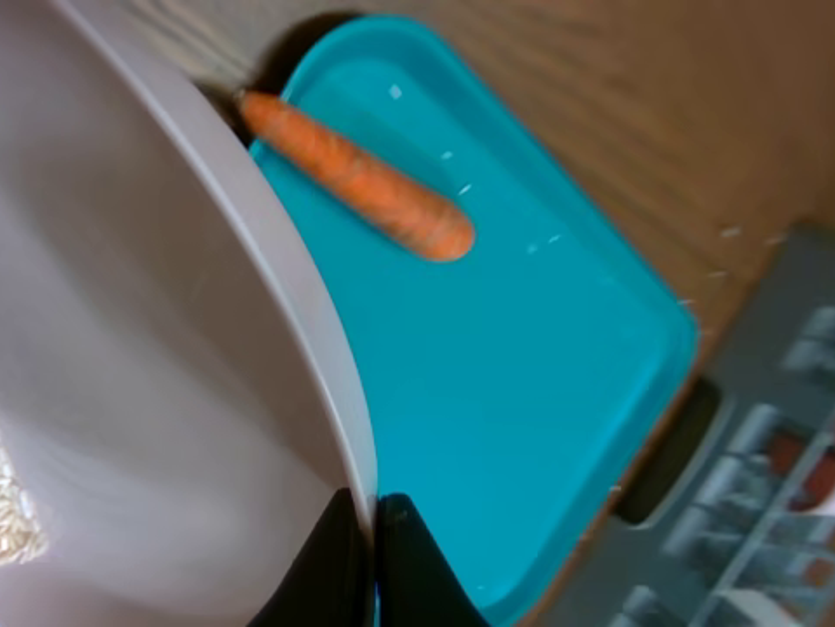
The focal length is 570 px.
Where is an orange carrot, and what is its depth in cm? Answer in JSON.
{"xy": [395, 202], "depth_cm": 22.9}
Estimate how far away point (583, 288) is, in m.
0.36
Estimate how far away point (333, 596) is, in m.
0.06
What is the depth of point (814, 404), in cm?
45.2
